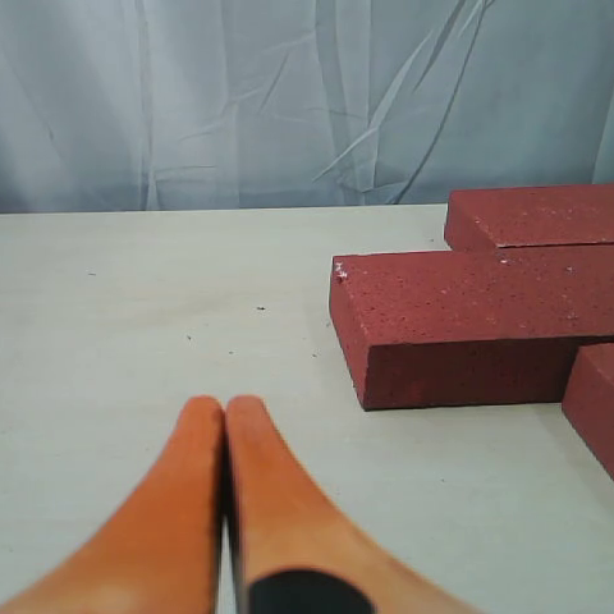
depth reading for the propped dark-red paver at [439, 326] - 392 millimetres
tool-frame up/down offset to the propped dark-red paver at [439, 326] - down: 94 millimetres
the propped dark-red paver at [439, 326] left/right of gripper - right
